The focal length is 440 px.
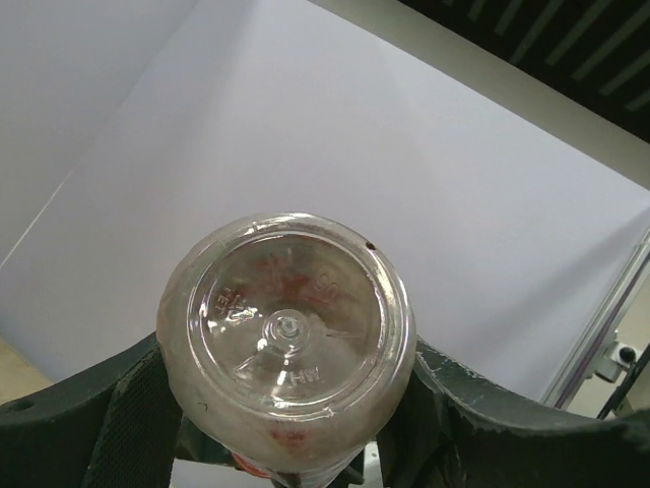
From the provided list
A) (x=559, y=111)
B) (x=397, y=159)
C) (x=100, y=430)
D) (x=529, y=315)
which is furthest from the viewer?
(x=559, y=111)

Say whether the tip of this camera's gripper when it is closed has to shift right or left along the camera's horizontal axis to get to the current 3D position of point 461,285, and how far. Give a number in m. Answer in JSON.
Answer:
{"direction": "right", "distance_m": 0.262}

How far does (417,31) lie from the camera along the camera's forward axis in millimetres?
2500

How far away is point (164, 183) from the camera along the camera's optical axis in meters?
0.89

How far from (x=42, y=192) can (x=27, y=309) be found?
244 millimetres

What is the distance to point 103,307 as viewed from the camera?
858 millimetres

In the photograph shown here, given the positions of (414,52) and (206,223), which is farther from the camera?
(414,52)

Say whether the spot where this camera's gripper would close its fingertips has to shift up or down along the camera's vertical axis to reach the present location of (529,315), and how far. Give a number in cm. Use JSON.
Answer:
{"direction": "down", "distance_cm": 10.3}

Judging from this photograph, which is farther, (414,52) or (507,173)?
(414,52)

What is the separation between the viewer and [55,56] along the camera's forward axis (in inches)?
28.79

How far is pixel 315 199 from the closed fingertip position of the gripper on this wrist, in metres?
0.72

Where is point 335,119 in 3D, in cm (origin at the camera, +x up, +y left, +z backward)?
(25.0, -2.0, -88.0)

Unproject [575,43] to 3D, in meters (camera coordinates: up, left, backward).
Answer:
(0.943, -1.176, -2.081)

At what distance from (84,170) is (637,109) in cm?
248.2

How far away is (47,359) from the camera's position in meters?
0.85

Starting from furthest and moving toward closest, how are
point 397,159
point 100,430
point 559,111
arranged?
point 559,111 > point 397,159 > point 100,430

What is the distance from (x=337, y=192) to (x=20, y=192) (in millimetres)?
626

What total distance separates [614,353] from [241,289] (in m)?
0.84

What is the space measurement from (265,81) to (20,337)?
72.8cm

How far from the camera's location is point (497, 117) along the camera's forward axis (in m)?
0.85

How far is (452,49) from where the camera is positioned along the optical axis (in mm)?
2472

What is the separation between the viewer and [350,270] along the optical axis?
99mm

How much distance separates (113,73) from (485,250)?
0.81 m

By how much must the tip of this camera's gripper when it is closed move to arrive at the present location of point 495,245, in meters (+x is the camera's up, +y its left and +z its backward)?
(0.023, -0.325, -0.664)

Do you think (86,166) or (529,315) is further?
(86,166)

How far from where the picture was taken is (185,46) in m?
0.94

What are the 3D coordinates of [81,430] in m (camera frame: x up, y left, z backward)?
(-0.027, 0.036, -0.062)
